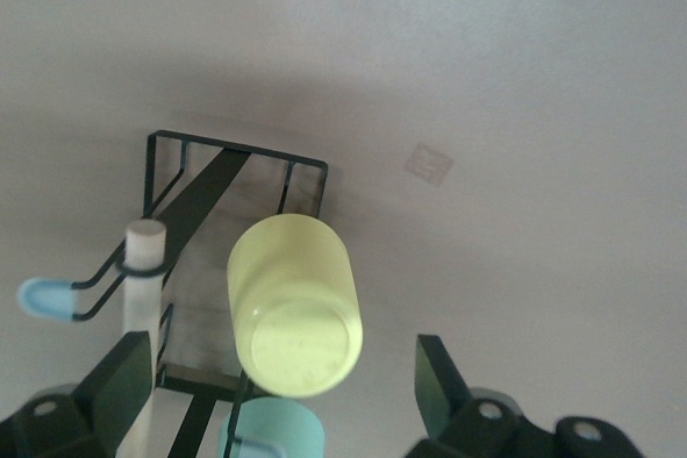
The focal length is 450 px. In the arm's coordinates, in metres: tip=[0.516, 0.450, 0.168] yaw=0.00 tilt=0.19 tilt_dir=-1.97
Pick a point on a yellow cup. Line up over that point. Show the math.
Yellow cup: pixel (293, 306)
Where the gripper would land: (301, 281)
Offset right in the image: about -0.003 m
Offset up in the image: about -0.009 m
Image right, in the arm's axes = (cos(yaw), sin(yaw)) = (cos(0.00), sin(0.00)) = (1.000, 0.000)
Image up, in the arm's axes = (-sin(yaw), cos(yaw)) = (0.000, 1.000)
Move = offset right * image right + offset up * image up = -0.003 * (1.000, 0.000) + (-0.009) * (0.000, 1.000) = (-0.003, -0.009) m
Target = tip + move = (0.516, 0.450) + (-0.003, -0.009) = (0.513, 0.441) m
Length of the move = sqrt((-0.003)^2 + (-0.009)^2) = 0.009 m
Lined up before moving (within 0.02 m)? 0.009 < 0.02, so yes
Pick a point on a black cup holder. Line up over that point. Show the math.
Black cup holder: pixel (206, 198)
Where the gripper would land: (301, 281)
Offset right in the image: about -0.053 m
Offset up in the image: about 0.028 m
Image right, in the arm's axes = (cos(yaw), sin(yaw)) = (cos(0.00), sin(0.00)) = (1.000, 0.000)
Image up, in the arm's axes = (-sin(yaw), cos(yaw)) = (0.000, 1.000)
Move = offset right * image right + offset up * image up = -0.053 * (1.000, 0.000) + 0.028 * (0.000, 1.000) = (-0.053, 0.028) m
Target = tip + move = (0.516, 0.450) + (-0.053, 0.028) = (0.463, 0.478) m
Length of the move = sqrt((-0.053)^2 + 0.028^2) = 0.060 m
Lined up before moving (within 0.02 m)? 0.060 >= 0.02, so no
